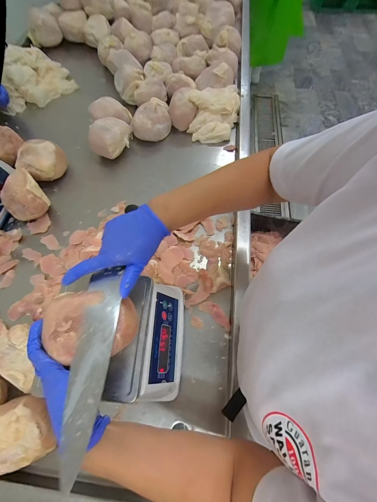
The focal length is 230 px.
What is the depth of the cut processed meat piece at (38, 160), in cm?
73.5
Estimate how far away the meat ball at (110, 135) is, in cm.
76.7
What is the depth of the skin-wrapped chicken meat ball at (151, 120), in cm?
80.8
